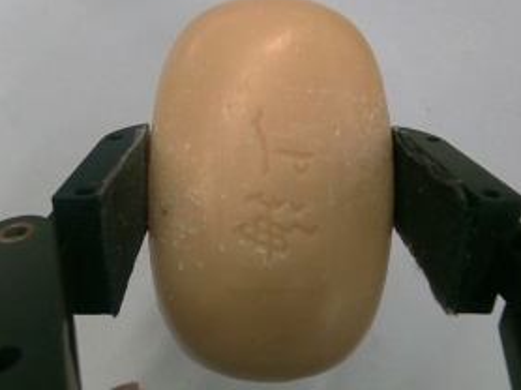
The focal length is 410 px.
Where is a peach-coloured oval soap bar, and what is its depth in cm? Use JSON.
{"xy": [272, 154], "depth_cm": 8.1}
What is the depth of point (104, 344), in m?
0.164
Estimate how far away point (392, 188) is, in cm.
9.5
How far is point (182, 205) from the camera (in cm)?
8.3
